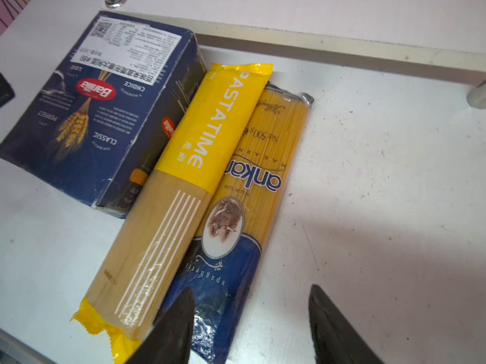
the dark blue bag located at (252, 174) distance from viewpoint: 21.9 centimetres.
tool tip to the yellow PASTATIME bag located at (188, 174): 14.3 centimetres.
